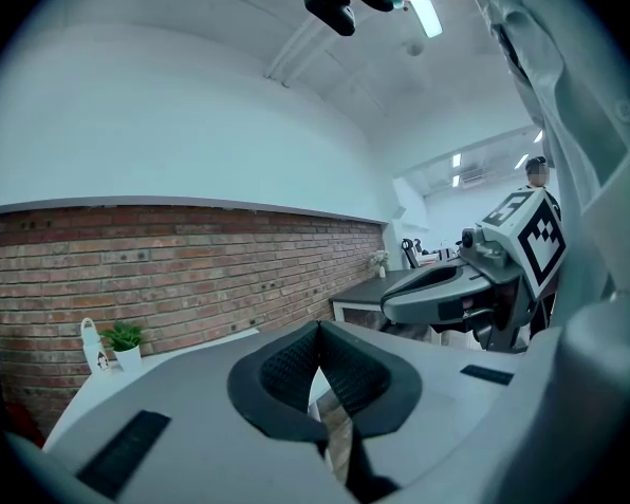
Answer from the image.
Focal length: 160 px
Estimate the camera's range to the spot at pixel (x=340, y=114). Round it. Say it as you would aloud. two hundred two centimetres
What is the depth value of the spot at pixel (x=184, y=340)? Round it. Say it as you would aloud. fifty-nine centimetres
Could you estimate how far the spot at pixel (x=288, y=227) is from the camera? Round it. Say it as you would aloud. one hundred sixteen centimetres
